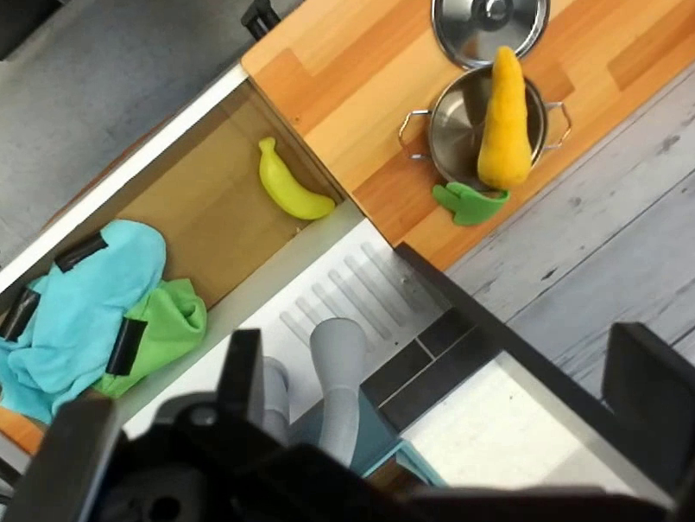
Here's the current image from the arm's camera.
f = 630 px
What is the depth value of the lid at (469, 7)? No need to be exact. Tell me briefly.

The camera is 19 in from the lid at (469, 7).

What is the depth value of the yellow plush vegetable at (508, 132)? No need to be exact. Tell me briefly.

The camera is 18 in from the yellow plush vegetable at (508, 132).

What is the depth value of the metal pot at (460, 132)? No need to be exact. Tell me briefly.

The camera is 20 in from the metal pot at (460, 132).

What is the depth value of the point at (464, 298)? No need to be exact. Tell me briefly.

The camera is 17 in from the point at (464, 298).

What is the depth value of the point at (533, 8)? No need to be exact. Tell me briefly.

The camera is 20 in from the point at (533, 8).

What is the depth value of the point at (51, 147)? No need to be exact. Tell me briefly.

The camera is 39 in from the point at (51, 147).

